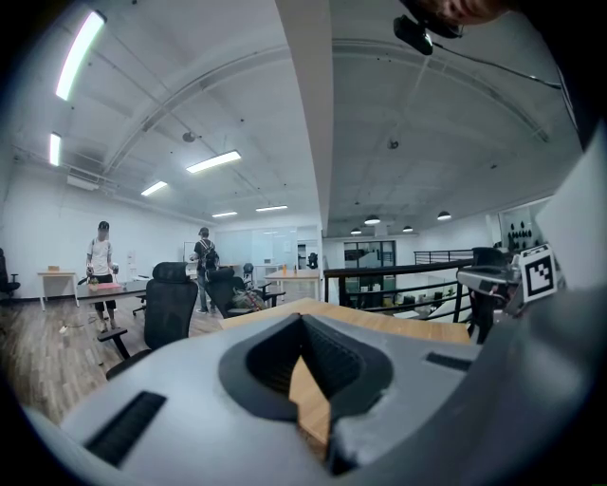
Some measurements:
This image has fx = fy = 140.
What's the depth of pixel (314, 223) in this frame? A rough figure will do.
610 centimetres.
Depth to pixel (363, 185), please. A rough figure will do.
473 centimetres.
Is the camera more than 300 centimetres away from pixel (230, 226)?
Yes.
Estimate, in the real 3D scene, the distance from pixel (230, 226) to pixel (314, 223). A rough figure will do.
376 centimetres.
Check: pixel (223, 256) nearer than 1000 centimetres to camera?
Yes.
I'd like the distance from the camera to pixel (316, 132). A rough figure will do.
101 centimetres.
